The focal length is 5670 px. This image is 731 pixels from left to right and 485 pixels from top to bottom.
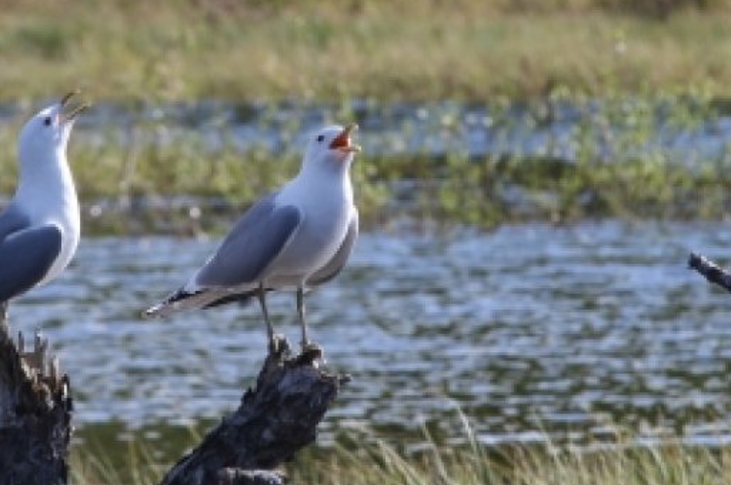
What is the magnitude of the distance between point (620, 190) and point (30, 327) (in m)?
12.6

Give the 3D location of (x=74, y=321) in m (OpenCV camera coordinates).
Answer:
(-2.53, 0.69, 49.31)

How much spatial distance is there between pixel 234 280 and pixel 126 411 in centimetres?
2314

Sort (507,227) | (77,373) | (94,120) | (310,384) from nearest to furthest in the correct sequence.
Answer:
(310,384) < (77,373) < (507,227) < (94,120)

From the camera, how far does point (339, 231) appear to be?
17.7 meters

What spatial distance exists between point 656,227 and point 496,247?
226 cm

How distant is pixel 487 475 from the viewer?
1212 inches

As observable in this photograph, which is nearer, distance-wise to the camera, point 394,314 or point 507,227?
point 394,314

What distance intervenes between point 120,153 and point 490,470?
127ft

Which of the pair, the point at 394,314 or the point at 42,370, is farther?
the point at 394,314

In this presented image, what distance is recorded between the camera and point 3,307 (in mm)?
16622

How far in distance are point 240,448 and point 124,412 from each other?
2525 cm

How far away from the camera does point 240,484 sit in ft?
48.7

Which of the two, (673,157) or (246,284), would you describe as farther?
(673,157)

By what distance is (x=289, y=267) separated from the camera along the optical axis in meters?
17.7

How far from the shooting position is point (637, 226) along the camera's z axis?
191ft

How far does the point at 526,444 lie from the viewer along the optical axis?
35.9 meters

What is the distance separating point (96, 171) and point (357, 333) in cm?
1713

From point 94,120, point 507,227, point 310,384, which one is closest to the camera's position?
point 310,384

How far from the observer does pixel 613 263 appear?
53.5 meters

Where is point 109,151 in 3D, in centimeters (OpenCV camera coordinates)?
(-297, -105, 6572)

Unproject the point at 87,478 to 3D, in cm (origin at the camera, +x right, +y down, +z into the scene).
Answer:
(-145, 123, 2964)

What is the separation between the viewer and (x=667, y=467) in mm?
26924
